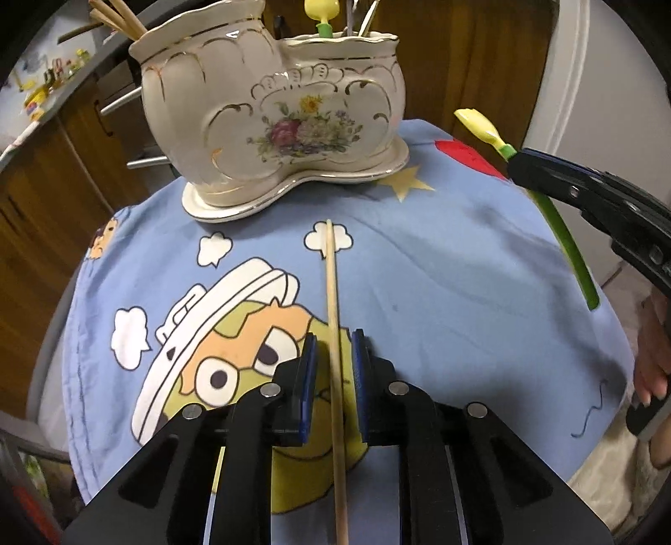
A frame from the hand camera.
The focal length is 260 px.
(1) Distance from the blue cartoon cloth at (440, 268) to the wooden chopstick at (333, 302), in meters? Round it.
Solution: about 0.07 meters
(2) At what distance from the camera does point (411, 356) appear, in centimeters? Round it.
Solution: about 12 centimeters
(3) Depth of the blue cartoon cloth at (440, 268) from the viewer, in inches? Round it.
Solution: about 6 inches
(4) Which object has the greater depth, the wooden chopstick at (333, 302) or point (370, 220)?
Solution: point (370, 220)
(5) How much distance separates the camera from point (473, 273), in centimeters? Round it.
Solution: about 15 centimeters
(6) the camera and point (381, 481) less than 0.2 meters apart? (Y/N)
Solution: Y
